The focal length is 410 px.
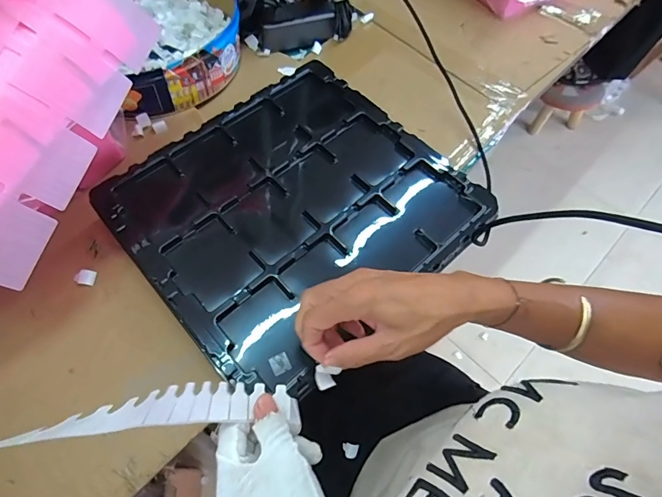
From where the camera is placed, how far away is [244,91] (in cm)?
67.6

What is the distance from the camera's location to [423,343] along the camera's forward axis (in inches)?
12.93

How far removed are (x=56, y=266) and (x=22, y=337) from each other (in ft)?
0.294

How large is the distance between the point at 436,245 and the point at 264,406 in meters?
0.261

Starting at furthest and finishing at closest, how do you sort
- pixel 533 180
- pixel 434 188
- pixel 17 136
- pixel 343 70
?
pixel 533 180 → pixel 343 70 → pixel 434 188 → pixel 17 136

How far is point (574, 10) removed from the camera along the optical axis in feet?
2.513

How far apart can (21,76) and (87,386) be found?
1.022ft

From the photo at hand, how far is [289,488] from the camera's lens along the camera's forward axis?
290 mm

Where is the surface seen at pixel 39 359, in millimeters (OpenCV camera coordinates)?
(-323, 123, 418)

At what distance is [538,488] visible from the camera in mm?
240

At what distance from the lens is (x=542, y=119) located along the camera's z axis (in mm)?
1633

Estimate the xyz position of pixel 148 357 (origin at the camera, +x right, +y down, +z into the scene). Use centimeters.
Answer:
(-20.9, 12.4, 44.2)

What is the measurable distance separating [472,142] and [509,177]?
0.877m

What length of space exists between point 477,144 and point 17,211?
1.878 feet

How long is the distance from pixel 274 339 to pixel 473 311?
0.196 metres

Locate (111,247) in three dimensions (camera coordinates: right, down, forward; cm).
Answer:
(-27.7, -0.1, 48.3)

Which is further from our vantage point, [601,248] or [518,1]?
[601,248]

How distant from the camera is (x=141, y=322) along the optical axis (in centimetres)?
45.5

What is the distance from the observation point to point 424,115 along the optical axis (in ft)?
2.093

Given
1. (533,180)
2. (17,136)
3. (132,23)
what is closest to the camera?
(17,136)

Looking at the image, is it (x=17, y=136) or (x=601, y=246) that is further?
(x=601, y=246)

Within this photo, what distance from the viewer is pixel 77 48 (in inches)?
14.32
